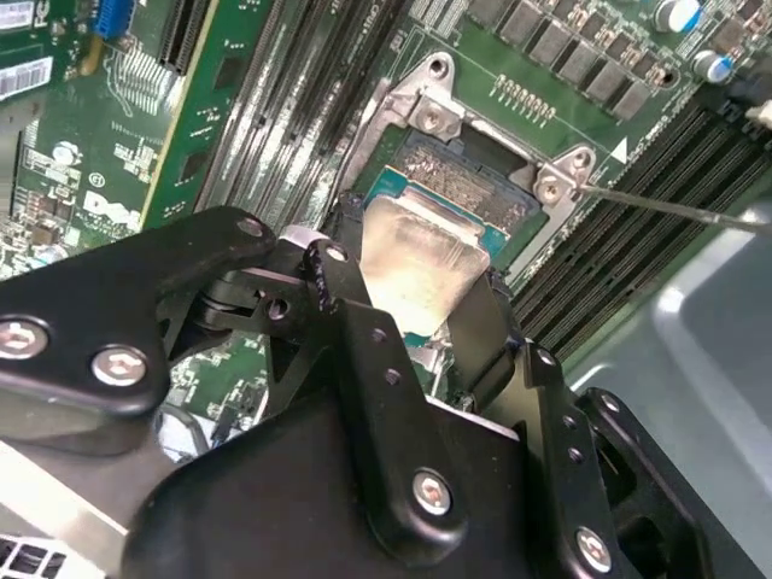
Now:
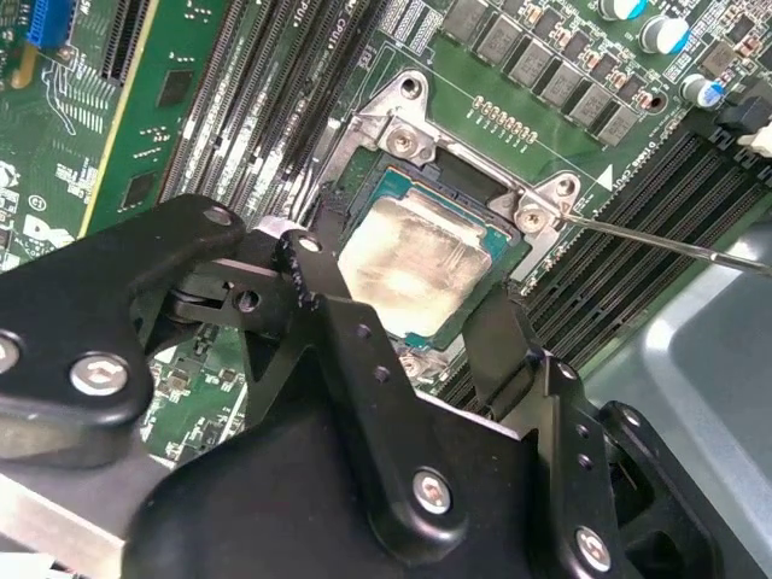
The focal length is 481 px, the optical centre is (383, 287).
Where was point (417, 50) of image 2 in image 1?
[445, 33]
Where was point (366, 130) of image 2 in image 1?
[396, 109]
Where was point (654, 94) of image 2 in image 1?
[667, 70]
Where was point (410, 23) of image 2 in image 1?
[438, 8]
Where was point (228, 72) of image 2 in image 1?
[271, 57]
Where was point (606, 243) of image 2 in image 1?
[620, 212]
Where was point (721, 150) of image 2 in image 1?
[730, 122]
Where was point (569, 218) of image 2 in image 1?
[585, 189]
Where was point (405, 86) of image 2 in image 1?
[433, 67]
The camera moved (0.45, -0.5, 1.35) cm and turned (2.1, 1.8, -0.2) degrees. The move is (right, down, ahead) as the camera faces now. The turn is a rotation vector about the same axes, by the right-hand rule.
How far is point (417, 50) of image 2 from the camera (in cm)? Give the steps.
Same point in image 1: (445, 33)
Lens distortion: small
With the camera's turn undone = (445, 33) rotated by (-2.1, -1.8, 0.2) degrees = (430, 56)
Shift in x = 430 - 417 = 13 px
Pixels from centre = 430 - 383 = 47 px
Depth = (focal length · move right - pixels from centre · move ahead) / shift = (481 · 0.45 - 47 · 1.35) / 13 = (216.45 - 63.45) / 13 = 153 / 13 = 11.8 cm
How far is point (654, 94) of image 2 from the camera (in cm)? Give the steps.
Same point in image 1: (667, 70)
Lens distortion: small
With the camera's turn undone = (667, 70) rotated by (-2.1, -1.8, 0.2) degrees = (644, 95)
Shift in x = 644 - 654 = -10 px
Pixels from centre = 644 - 383 = 261 px
Depth = (focal length · move right - pixels from centre · move ahead) / shift = (481 · 0.45 - 261 · 1.35) / (-10) = (216.45 - 352.35) / (-10) = -135.9 / (-10) = 13.6 cm
